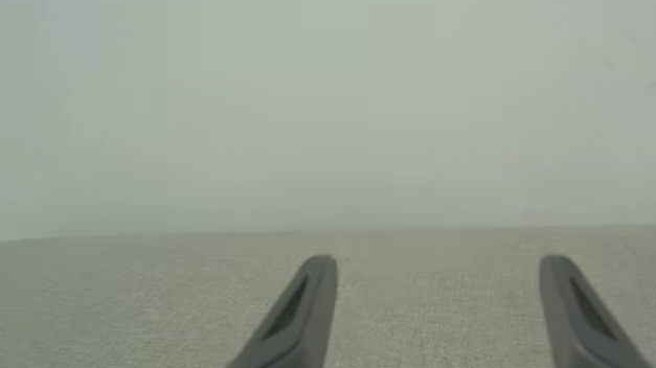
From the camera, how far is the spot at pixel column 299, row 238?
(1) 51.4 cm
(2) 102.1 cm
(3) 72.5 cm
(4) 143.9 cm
(1) 51.4 cm

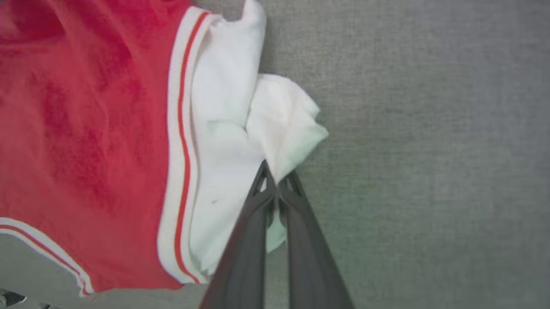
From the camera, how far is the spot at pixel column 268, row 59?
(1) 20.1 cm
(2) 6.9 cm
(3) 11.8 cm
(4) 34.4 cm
(3) 11.8 cm

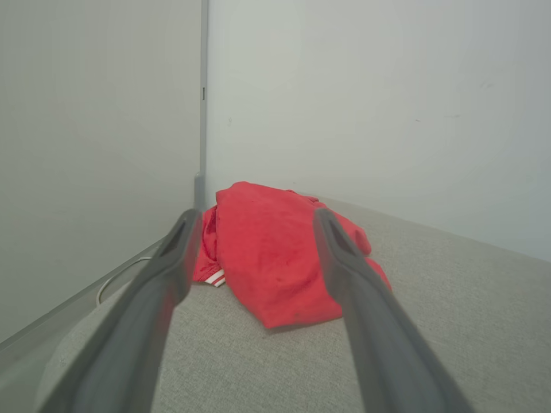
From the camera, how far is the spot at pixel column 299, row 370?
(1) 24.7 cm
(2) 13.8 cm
(1) 24.7 cm

